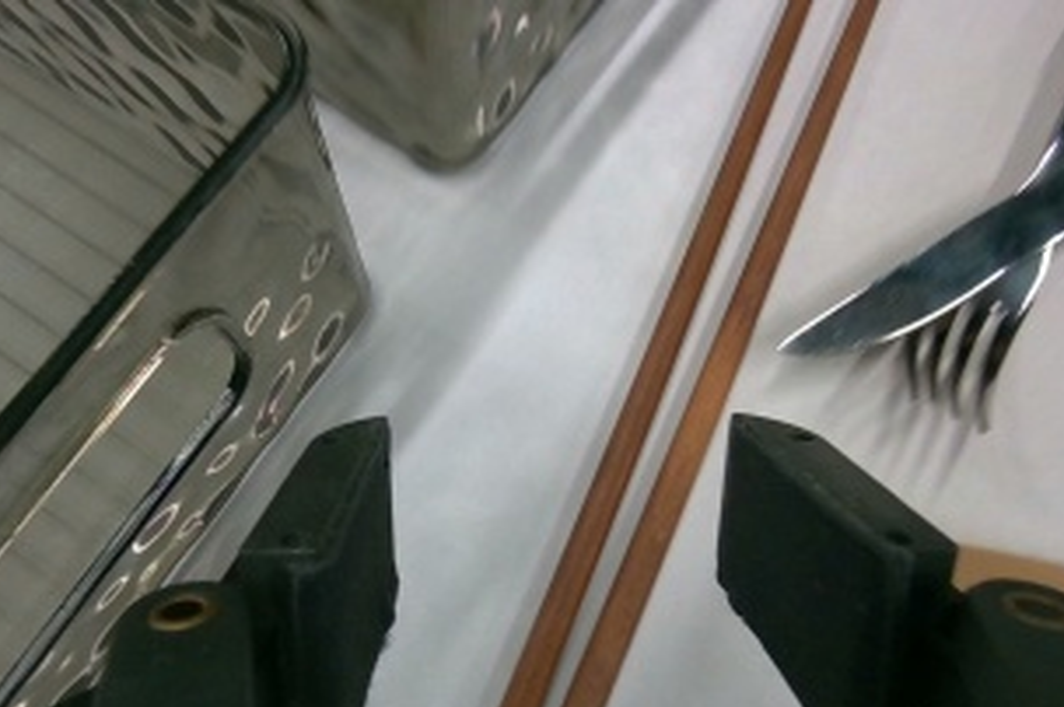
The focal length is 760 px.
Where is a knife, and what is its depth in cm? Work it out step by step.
Position in the image: (1023, 225)
Opposite edges: (1006, 202), (1036, 249)
Apparent span = √((1036 − 1006)² + (249 − 202)²) = 56 px
Actual span ≈ 1.3 cm
Depth = focal length × actual span ÷ apparent span = 760 × 1.3 ÷ 56 = 17.6 cm
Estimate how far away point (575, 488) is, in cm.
16.3
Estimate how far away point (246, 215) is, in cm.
10.4
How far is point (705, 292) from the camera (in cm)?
17.4
